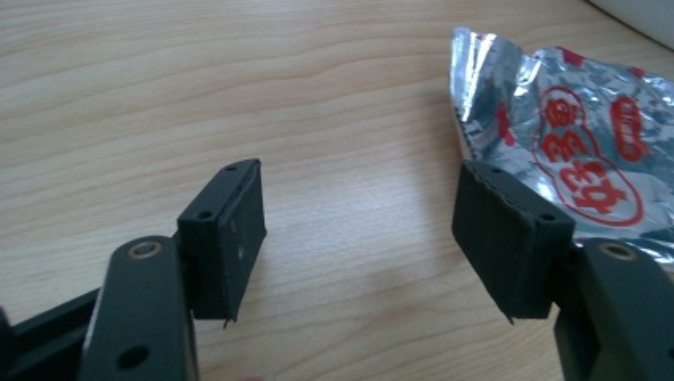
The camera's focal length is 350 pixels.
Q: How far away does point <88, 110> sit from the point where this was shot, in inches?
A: Maybe 5.3 in.
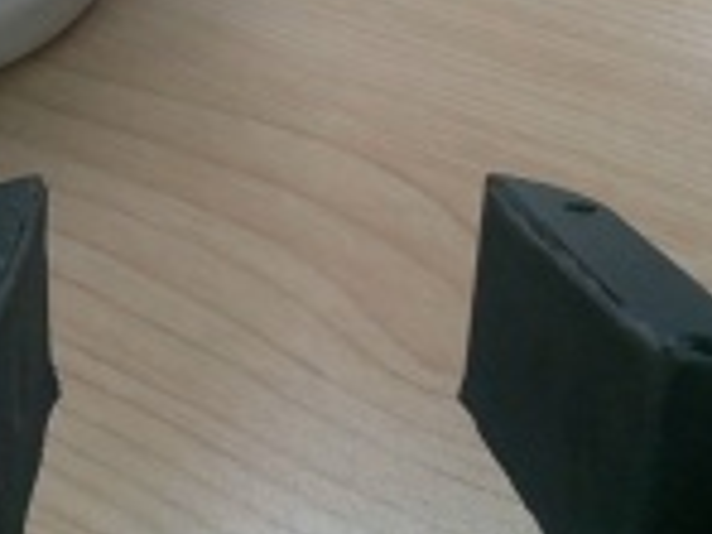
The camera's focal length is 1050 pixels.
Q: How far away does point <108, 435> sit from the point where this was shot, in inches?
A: Maybe 6.6 in.
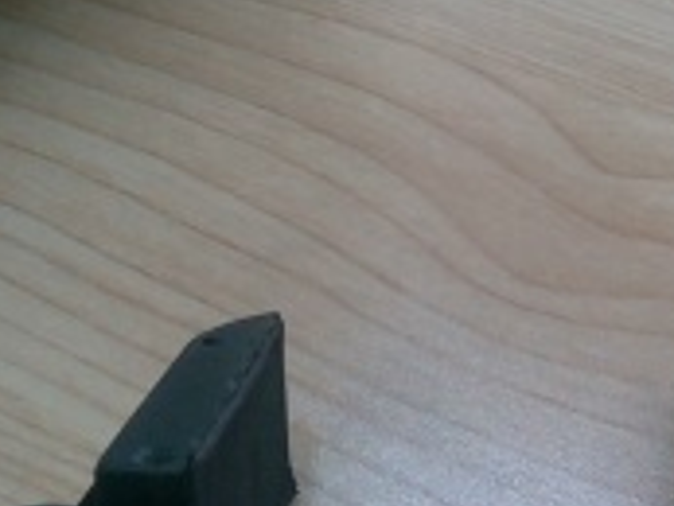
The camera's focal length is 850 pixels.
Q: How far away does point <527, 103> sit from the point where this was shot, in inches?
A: Maybe 5.7 in.
